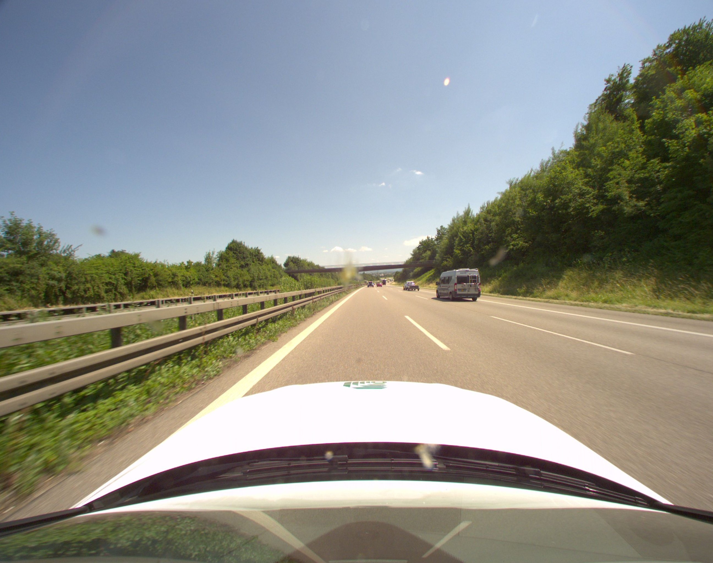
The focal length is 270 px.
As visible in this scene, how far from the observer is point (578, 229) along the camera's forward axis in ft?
82.4

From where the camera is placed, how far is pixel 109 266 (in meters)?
27.7

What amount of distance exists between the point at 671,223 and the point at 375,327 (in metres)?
23.1

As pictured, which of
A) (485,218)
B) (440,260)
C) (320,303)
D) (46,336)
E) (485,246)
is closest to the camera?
(46,336)

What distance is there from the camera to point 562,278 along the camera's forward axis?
23.8 m

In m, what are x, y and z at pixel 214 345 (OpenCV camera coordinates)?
(-3.17, 1.39, 5.75)

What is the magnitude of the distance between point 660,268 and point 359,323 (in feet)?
67.3

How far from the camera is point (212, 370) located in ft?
14.1

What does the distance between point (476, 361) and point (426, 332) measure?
9.23 feet

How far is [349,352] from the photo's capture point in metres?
5.67

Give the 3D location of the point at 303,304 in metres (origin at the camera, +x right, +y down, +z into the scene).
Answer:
(-2.86, 1.18, 13.18)

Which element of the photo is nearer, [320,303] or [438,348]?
[438,348]

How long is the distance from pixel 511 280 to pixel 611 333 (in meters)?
27.0

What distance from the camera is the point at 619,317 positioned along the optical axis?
10.5 meters

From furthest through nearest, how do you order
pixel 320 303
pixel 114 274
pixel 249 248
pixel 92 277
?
pixel 249 248 > pixel 114 274 > pixel 92 277 > pixel 320 303

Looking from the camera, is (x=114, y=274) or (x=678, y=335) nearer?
(x=678, y=335)

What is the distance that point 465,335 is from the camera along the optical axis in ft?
23.9

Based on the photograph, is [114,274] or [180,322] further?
[114,274]

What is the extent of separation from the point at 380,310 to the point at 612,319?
9325 mm

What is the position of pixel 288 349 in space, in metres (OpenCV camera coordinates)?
(-1.63, 1.54, 6.00)

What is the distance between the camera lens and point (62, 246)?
23.3m

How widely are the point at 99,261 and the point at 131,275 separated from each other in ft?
9.64

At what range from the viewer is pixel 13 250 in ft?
68.2
